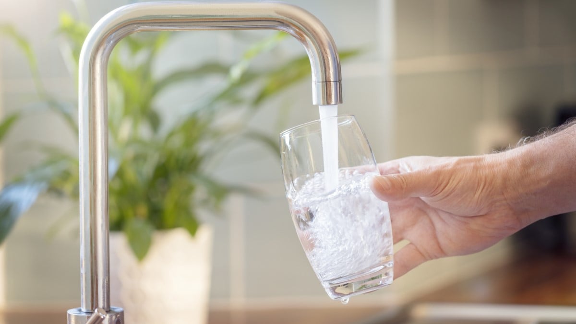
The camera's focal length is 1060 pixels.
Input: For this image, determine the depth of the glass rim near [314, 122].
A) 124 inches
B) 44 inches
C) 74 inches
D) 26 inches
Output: D)
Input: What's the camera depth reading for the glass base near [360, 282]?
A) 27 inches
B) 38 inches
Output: A)
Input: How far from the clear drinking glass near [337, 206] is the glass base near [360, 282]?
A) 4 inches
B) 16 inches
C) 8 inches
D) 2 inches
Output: D)
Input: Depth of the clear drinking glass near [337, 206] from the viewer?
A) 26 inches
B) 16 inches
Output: A)
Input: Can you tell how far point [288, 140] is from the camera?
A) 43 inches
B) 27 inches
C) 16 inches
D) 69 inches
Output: B)
